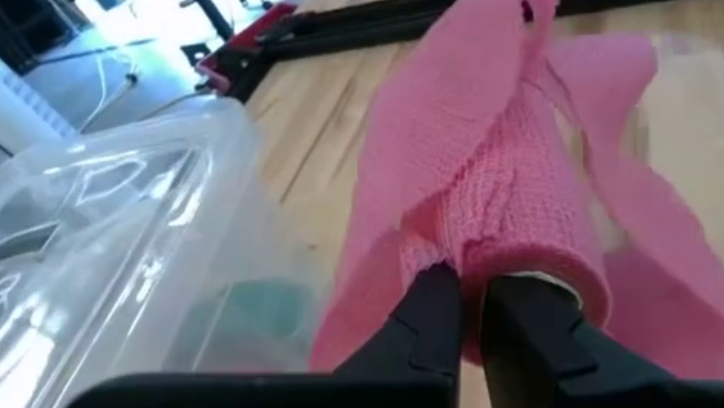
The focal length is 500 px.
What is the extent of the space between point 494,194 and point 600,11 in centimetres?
42.9

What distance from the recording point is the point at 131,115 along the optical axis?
121.83 inches

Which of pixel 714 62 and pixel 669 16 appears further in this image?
pixel 669 16

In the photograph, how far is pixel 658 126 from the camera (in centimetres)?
33.0

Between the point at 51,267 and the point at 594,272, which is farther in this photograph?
the point at 51,267

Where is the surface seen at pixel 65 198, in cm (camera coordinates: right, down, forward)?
(-15.9, -0.3, 28.2)

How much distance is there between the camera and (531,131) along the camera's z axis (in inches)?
4.67

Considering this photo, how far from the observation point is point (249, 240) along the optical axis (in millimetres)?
307

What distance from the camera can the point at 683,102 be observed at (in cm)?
33.4

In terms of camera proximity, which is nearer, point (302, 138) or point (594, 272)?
point (594, 272)

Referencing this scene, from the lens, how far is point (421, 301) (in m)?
0.079

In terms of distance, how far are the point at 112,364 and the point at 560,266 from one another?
0.518ft

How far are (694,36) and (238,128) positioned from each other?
0.363 meters

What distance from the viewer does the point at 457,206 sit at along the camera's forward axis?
0.109 metres

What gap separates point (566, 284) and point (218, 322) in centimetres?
25.2

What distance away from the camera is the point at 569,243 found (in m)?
0.092

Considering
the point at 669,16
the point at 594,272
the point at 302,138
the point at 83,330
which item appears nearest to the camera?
the point at 594,272

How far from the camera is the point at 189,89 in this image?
3.001 meters

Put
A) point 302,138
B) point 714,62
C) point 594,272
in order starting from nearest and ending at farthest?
point 594,272, point 714,62, point 302,138

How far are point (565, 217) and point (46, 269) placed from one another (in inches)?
9.48

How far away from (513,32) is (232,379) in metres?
0.119

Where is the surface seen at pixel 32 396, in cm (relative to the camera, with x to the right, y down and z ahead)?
(-11.6, 6.8, 18.9)

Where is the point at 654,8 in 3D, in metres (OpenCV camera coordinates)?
(0.262, -0.175, 0.414)
